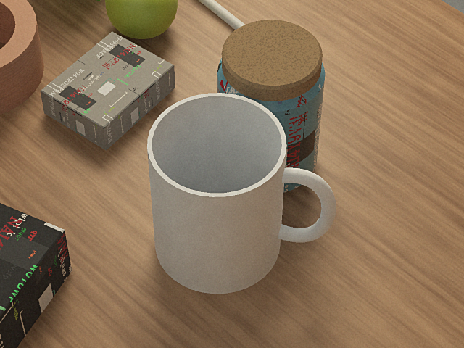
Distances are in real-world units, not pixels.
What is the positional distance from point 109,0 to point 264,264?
0.903 ft

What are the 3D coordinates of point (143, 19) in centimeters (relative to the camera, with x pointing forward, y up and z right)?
(89.8, 12.5, -7.1)

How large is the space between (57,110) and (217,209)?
0.717 ft

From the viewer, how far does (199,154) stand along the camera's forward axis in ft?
2.580

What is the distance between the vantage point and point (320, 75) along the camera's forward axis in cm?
77.0

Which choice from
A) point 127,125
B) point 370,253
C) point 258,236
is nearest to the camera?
point 258,236

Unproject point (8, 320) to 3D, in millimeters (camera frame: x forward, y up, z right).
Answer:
(713, -94, -143)

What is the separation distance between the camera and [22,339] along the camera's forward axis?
0.744 metres

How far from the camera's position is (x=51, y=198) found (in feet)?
2.704

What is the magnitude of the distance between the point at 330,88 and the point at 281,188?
0.192 m

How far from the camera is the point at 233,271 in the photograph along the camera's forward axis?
2.467 feet

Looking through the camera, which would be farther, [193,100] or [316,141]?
[316,141]

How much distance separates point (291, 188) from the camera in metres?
0.822

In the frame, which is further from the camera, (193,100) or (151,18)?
(151,18)

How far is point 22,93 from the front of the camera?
0.880 m

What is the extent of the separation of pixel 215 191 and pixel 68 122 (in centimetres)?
13.3

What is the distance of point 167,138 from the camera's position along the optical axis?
2.463ft

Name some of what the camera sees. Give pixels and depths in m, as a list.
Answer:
- mug (224, 162): 0.796 m
